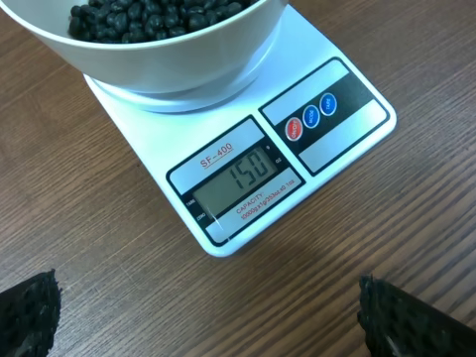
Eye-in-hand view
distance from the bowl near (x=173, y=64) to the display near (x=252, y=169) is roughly 81 mm
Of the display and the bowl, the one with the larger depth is the display.
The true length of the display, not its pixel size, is 51 mm.
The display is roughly 20 mm across.
